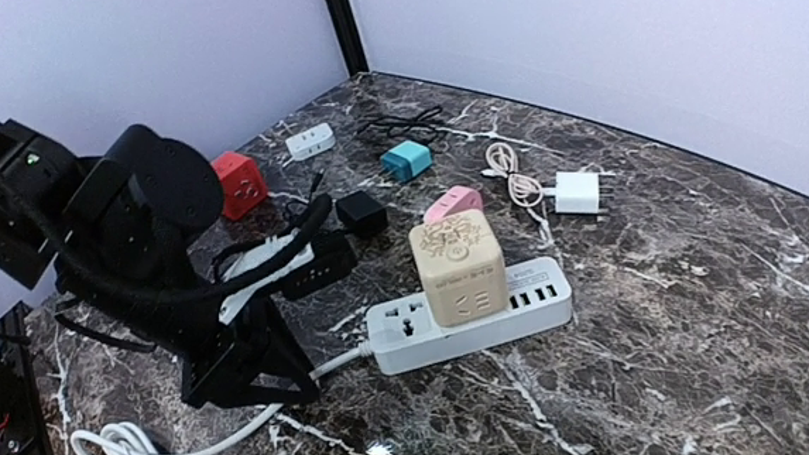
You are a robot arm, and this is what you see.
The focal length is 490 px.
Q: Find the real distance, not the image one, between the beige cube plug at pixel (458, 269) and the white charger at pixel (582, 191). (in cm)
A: 18.6 centimetres
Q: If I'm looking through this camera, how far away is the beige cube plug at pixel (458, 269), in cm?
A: 32.4 centimetres
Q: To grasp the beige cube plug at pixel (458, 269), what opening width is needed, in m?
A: 0.057 metres
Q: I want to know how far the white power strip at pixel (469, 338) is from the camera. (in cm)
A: 35.8 centimetres
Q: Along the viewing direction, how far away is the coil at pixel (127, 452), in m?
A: 0.333 metres
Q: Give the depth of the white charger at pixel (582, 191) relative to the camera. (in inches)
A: 17.1 inches
